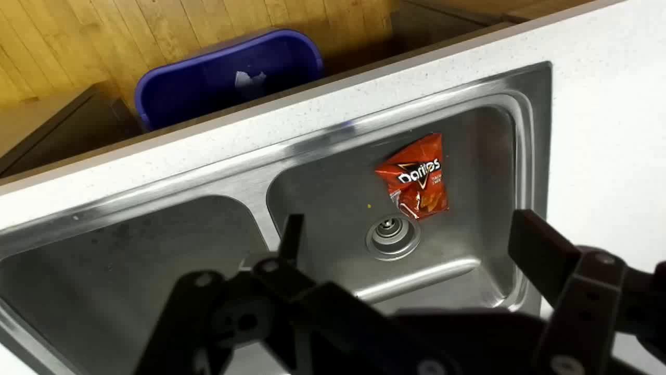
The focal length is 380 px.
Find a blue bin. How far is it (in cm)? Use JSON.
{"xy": [219, 84], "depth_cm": 106.3}
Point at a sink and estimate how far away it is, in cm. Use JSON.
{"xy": [260, 210], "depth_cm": 51.8}
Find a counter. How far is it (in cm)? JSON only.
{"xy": [609, 172], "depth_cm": 58.8}
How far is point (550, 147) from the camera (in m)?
0.543
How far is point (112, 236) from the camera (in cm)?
64.0
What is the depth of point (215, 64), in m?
1.026
